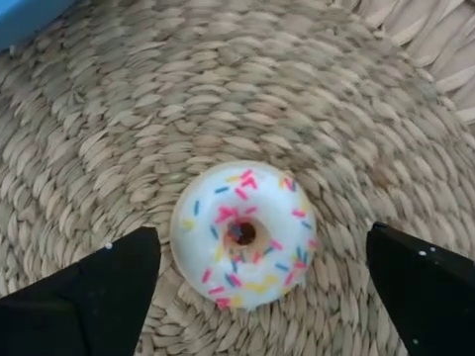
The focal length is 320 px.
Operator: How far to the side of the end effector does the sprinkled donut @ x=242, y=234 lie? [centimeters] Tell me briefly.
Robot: The left/right gap between the gripper fingers and the sprinkled donut @ x=242, y=234 measures 0.7 cm left.
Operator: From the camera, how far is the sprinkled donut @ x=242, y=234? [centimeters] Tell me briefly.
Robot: The distance from the camera to the sprinkled donut @ x=242, y=234 is 10.8 cm.
